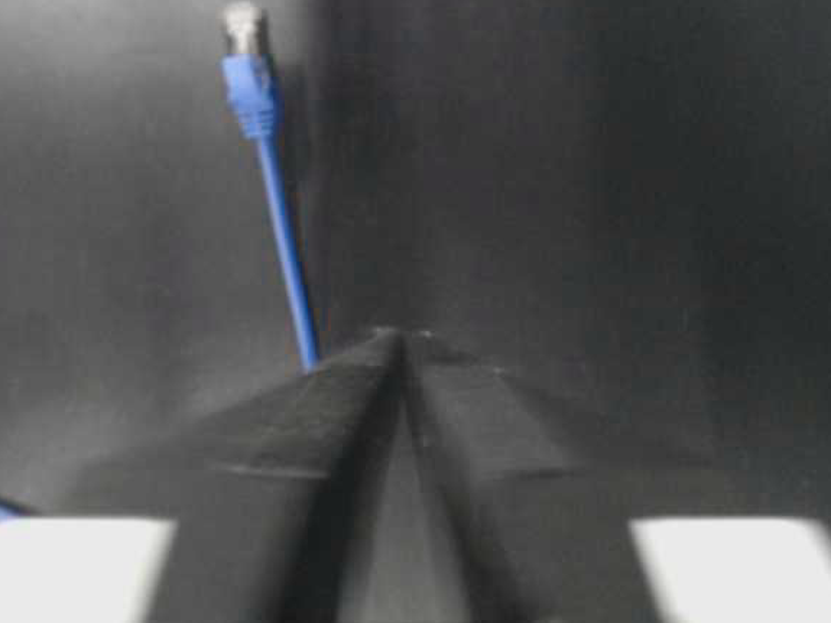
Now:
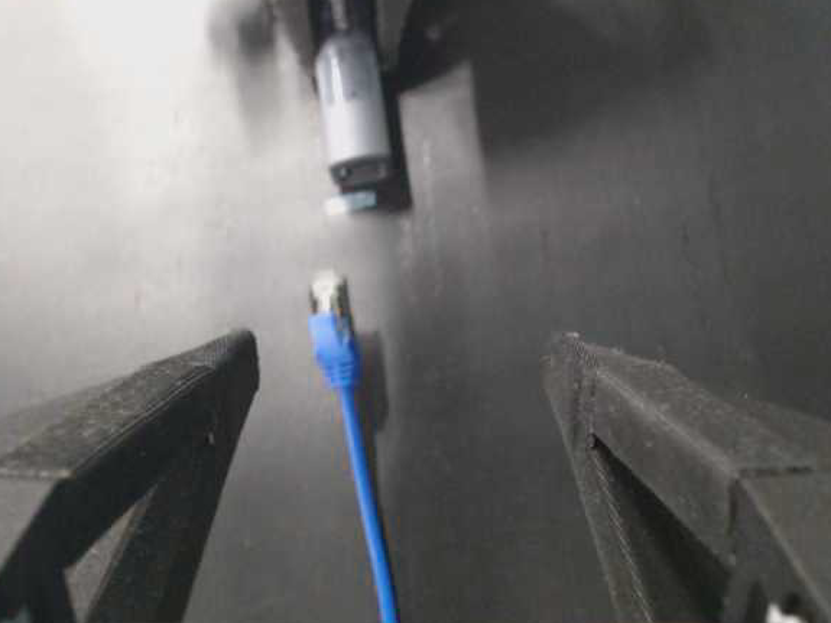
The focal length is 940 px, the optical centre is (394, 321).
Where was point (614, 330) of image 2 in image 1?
[550, 77]
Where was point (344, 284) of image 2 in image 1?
[263, 16]
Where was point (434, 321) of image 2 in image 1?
[360, 57]
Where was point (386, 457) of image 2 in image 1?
[308, 205]
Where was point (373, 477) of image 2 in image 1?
[294, 225]
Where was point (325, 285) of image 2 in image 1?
[242, 19]
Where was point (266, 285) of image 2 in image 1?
[174, 3]
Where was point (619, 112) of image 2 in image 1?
out of view
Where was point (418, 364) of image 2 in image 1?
[342, 106]
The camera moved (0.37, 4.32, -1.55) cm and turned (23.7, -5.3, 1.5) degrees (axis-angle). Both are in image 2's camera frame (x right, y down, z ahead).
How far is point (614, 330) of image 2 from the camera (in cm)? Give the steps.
In image 1: (550, 77)
Lens distortion: small
Without the rotation = (550, 77) rotated by (-23.7, 5.3, -1.5) degrees = (637, 467)
Shift in y = 467 - 330 = 137 px
Pixels from centre = 467 - 321 = 146 px
Depth = (focal length × move down - pixels from centre × move ahead) / shift = (940 × 4.32 - 146 × (-1.55)) / 137 = (4060.8 - (-226.3)) / 137 = 4287.1 / 137 = 31.3 cm
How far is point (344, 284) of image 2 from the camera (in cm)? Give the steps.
In image 1: (263, 16)
Lens distortion: small
Without the rotation = (263, 16) rotated by (-23.7, 5.3, -1.5) degrees = (353, 418)
Shift in y = 418 - 284 = 134 px
Pixels from centre = 418 - 321 = 97 px
Depth = (focal length × move down - pixels from centre × move ahead) / shift = (940 × 4.32 - 97 × (-1.55)) / 134 = (4060.8 - (-150.35)) / 134 = 4211.15 / 134 = 31.4 cm
